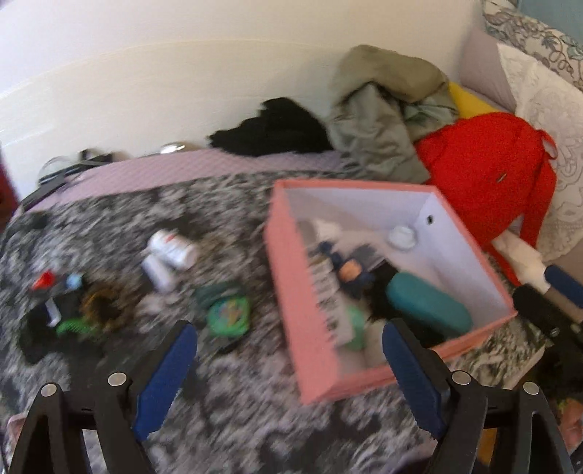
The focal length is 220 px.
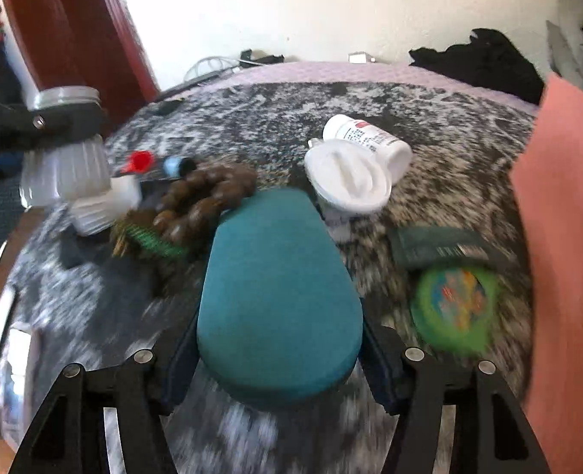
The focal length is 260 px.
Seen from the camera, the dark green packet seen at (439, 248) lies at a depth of 15.3cm.
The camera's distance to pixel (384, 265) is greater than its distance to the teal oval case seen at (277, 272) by 6.0cm.
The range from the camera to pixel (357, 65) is 42.6cm.
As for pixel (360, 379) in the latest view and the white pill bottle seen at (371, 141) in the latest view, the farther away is the white pill bottle seen at (371, 141) in the latest view.
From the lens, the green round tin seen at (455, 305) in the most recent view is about 12.8cm away.
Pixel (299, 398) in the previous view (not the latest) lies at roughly 25.8cm from the camera.
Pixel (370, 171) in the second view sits 16.6cm from the camera.
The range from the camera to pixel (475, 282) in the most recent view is 13.2cm.
